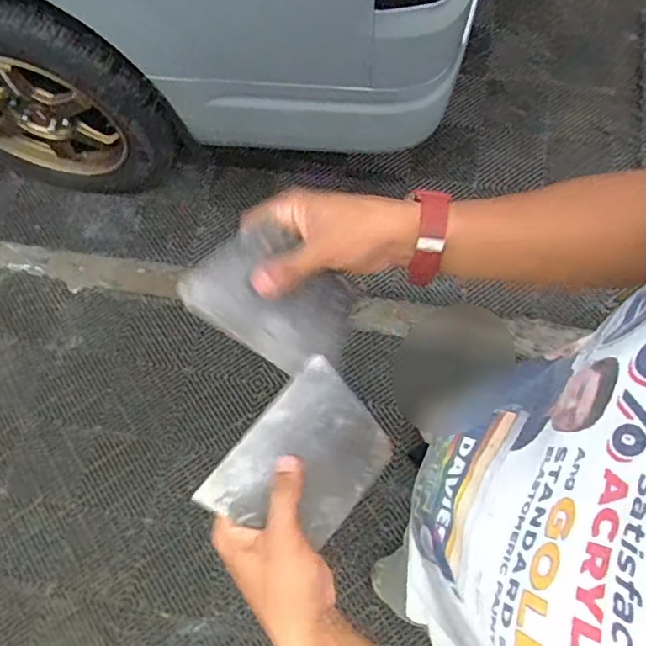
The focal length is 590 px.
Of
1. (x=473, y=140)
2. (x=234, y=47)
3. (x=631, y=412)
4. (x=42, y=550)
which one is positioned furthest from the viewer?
(x=473, y=140)

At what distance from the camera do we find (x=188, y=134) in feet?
4.85

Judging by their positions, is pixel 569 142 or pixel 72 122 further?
pixel 569 142

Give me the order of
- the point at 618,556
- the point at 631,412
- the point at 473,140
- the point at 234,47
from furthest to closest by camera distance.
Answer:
the point at 473,140 → the point at 234,47 → the point at 631,412 → the point at 618,556

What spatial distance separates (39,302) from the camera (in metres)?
1.70

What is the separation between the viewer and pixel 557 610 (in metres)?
0.29

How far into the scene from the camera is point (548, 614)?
29.7 centimetres

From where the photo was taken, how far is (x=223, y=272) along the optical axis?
47.3 cm

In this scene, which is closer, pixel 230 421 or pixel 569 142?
pixel 230 421

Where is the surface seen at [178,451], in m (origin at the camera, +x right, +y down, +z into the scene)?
(-0.383, 0.340, 1.560)

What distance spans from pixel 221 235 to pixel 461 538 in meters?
1.48

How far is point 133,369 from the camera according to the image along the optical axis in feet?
5.35

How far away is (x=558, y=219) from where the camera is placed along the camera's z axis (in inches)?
18.12

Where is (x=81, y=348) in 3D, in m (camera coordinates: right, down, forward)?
(-0.680, 0.072, 1.654)

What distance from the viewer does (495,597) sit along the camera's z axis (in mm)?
348

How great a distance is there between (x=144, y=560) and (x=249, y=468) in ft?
3.92

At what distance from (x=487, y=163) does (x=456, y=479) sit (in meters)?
1.57

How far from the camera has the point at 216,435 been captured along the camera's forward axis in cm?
157.1

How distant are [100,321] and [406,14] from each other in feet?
3.77

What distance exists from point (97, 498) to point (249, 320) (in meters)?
1.25

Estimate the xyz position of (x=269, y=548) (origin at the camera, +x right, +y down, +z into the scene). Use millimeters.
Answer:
(-38, 162, 423)

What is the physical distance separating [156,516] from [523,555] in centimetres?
135.2

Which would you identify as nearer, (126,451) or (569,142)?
(126,451)
